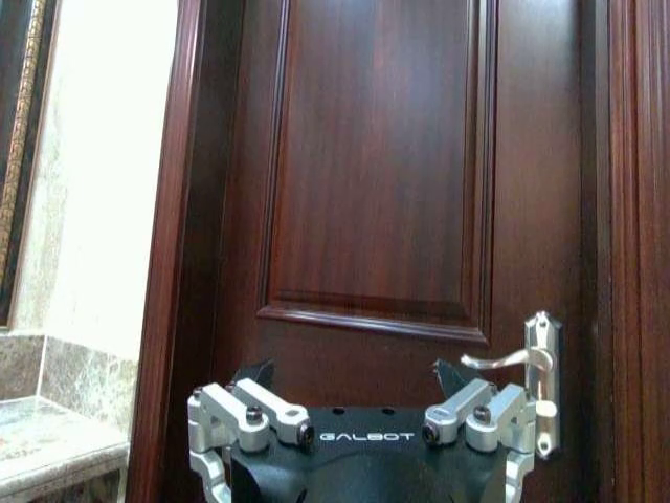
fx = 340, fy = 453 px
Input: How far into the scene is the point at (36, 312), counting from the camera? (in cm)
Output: 83.4 cm.
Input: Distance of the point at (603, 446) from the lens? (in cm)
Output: 37.1 cm.
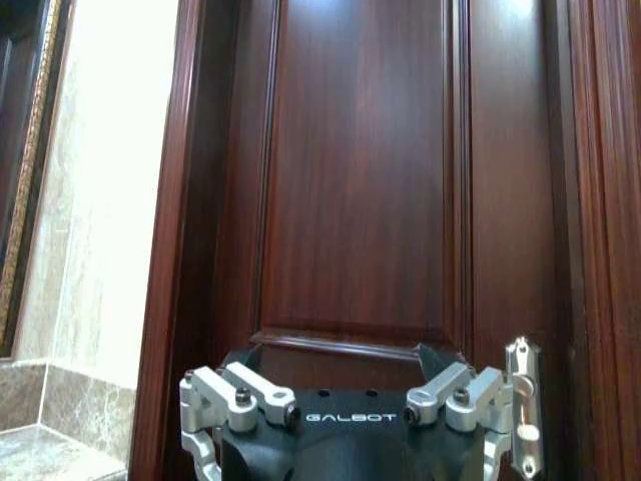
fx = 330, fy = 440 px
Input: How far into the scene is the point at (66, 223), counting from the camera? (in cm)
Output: 91.0 cm.
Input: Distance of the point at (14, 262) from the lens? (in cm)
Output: 77.8 cm.
